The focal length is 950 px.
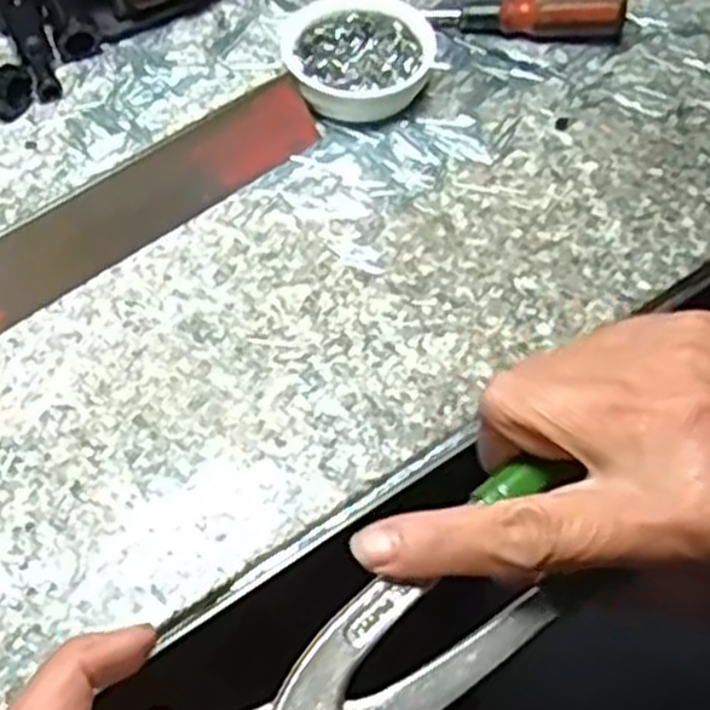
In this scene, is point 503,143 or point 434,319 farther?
point 503,143

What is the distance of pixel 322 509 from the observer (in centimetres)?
36.1

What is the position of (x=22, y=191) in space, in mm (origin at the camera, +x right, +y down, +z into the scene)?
(-159, -78, 443)

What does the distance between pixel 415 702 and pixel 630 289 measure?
0.241 meters

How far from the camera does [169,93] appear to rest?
48.1cm

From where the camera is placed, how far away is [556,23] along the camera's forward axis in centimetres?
50.3

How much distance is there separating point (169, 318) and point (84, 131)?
128 millimetres

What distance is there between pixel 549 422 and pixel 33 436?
0.215 m

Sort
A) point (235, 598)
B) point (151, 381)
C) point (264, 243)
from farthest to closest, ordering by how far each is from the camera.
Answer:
point (264, 243) → point (151, 381) → point (235, 598)

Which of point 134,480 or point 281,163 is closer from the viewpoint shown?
point 134,480

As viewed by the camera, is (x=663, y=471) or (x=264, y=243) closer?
(x=663, y=471)

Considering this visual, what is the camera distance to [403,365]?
397 millimetres

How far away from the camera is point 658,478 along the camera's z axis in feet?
0.777

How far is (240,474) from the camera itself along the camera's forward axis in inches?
14.37

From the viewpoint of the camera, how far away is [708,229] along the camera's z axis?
44.6 centimetres

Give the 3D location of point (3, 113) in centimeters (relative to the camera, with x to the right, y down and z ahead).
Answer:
(-17.8, -12.2, 46.6)

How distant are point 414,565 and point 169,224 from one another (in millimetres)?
244

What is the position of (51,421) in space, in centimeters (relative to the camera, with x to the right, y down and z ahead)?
(-12.3, 2.7, 37.3)

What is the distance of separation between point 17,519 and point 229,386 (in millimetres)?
99

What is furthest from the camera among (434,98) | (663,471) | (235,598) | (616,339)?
(434,98)

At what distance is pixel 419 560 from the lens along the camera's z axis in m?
0.242

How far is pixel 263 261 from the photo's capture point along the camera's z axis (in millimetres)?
425

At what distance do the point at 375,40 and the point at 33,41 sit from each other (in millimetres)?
175
